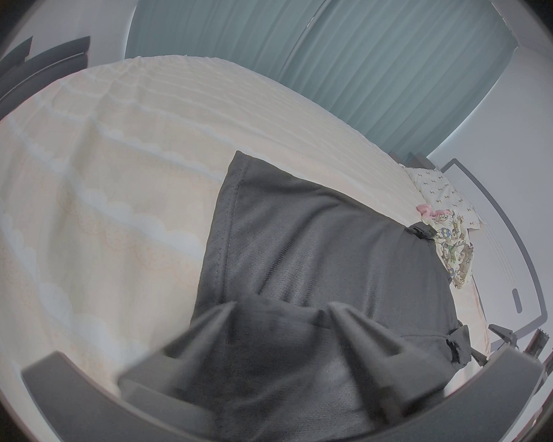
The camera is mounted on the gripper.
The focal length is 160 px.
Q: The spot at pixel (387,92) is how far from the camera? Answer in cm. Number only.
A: 97.9
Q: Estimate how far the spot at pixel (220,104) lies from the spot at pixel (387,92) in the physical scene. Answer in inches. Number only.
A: 60.5
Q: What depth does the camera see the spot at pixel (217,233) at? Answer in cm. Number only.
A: 11.8
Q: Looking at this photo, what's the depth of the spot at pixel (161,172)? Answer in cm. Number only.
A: 12.8
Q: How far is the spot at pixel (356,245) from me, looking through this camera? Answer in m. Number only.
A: 0.186
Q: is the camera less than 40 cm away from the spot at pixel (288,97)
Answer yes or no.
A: No.
